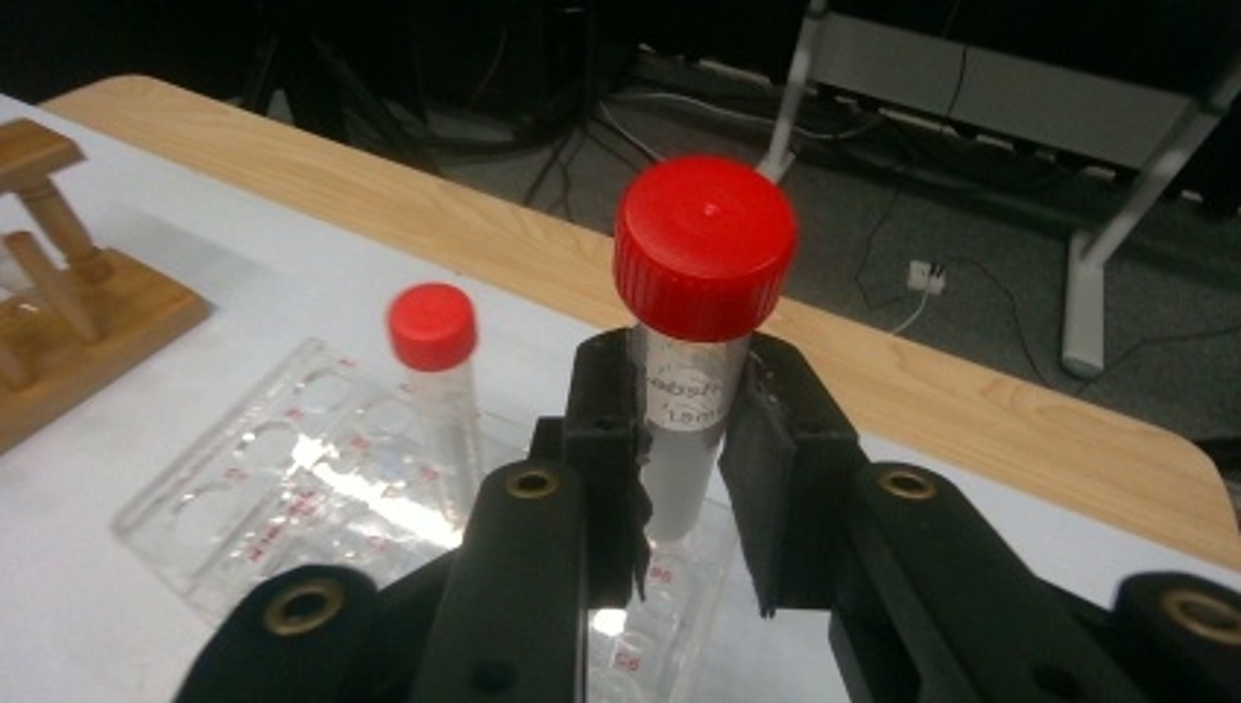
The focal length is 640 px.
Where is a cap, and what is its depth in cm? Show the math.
Pixel: (703, 215)
Endpoints: (705, 156), (705, 341)
Size in pixels = 341 − 156 = 185 px
Actual size ≈ 1.9 cm
Distance = focal length × actual size ÷ size in pixels = 640 × 1.9 ÷ 185 = 6.6 cm
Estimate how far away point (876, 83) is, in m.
1.44
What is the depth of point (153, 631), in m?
0.22
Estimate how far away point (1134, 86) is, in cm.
121.3
